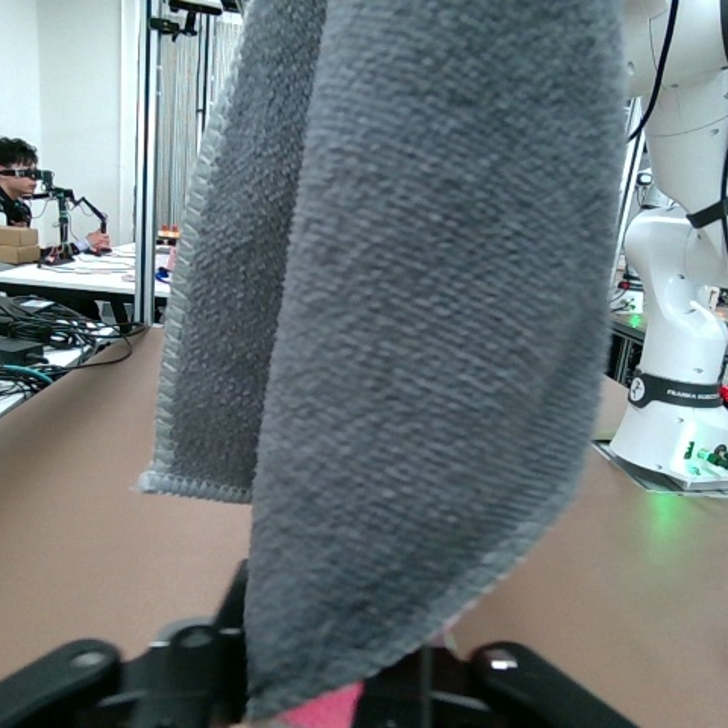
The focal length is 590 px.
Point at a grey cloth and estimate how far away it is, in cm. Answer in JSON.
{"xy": [437, 304], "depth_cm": 10.3}
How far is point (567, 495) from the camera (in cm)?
11.2
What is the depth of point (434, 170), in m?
0.100
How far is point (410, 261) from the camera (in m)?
0.102
